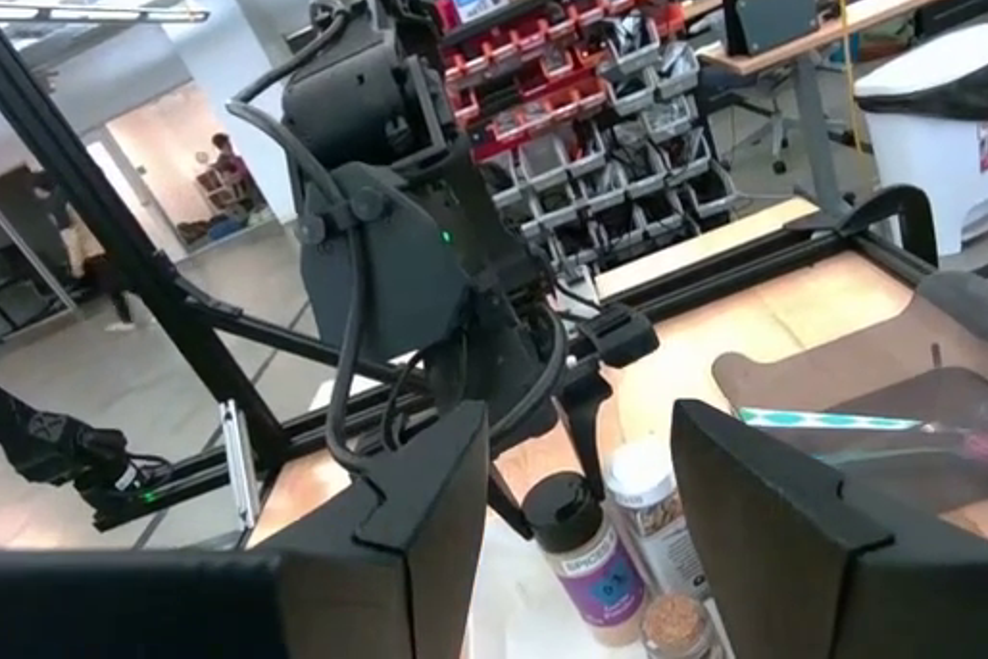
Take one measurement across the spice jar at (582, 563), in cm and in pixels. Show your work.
True size ≈ 4.0 cm
Edges: (560, 577), (619, 542)
Size in the image = √((619 - 560)² + (577 - 542)²) = 69 px
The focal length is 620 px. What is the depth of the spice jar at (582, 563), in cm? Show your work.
Depth = focal length × true size / size in the image = 620 × 4.0 / 69 = 35.9 cm
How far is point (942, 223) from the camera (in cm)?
203.5
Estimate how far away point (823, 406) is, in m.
0.490
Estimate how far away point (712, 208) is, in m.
2.315
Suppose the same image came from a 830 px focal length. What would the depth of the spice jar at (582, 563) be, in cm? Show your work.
Depth = focal length × true size / size in the image = 830 × 4.0 / 69 = 48.1 cm
